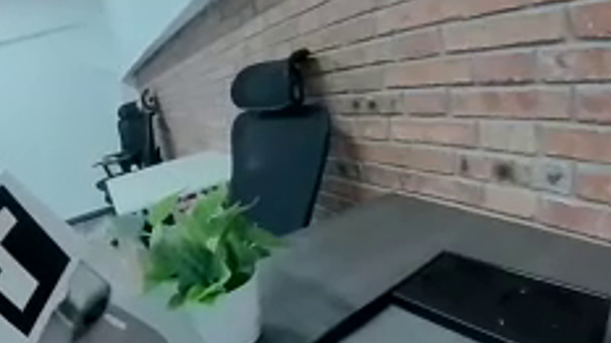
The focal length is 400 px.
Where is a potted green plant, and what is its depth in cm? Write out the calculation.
Location: (208, 250)
Edges: (172, 307), (255, 223)
Span in the image = sqrt((255 - 172)^2 + (307 - 223)^2) = 118 px
Real span: about 13.9 cm
Depth = focal length * real span / span in the image = 400 * 13.9 / 118 = 47.1 cm
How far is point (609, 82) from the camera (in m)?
0.410
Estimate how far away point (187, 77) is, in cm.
208.3
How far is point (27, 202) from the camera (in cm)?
17.1
